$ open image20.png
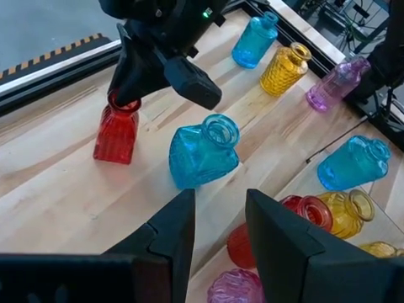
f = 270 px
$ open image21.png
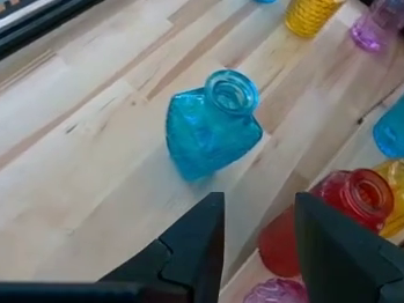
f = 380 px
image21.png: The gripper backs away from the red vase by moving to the left.
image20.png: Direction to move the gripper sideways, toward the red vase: left.
